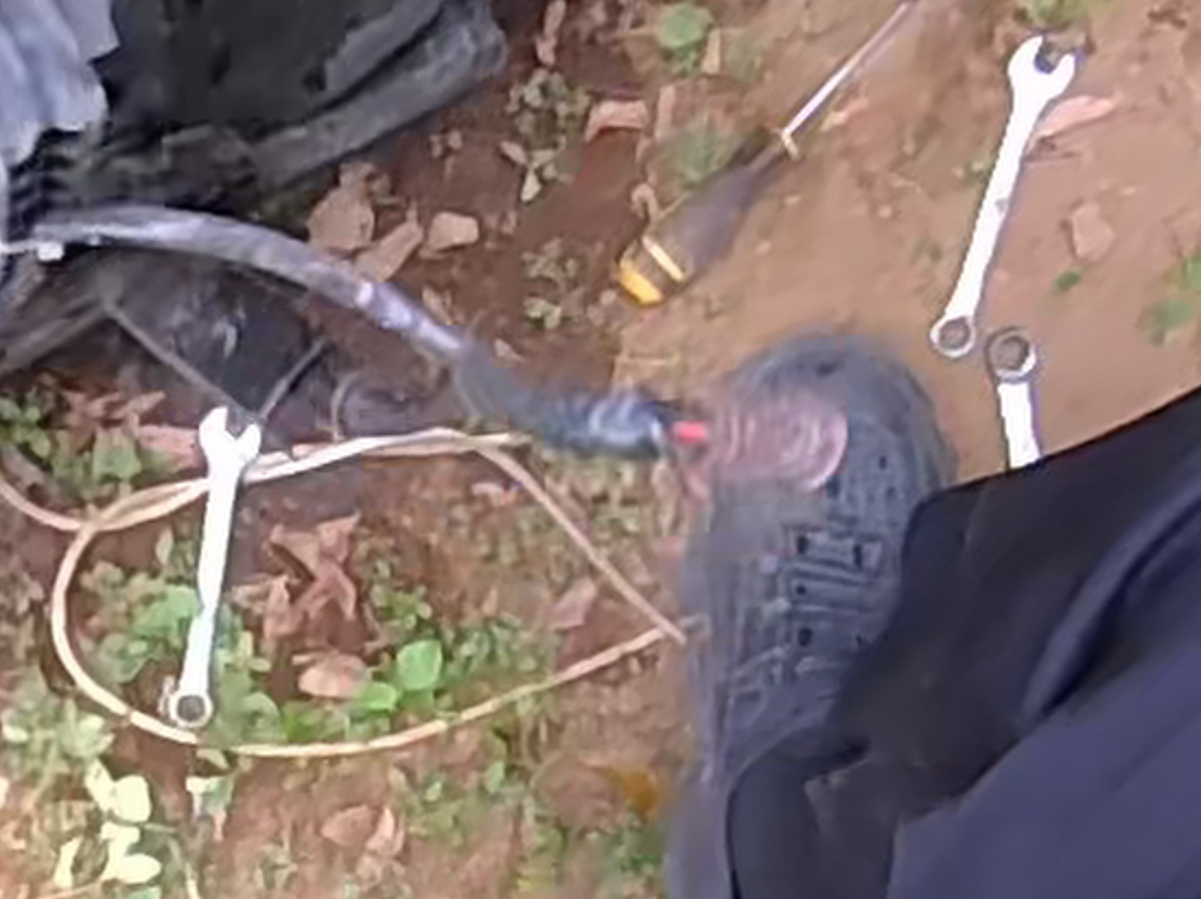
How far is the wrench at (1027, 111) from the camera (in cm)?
79.8
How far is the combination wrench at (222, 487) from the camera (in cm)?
79.1
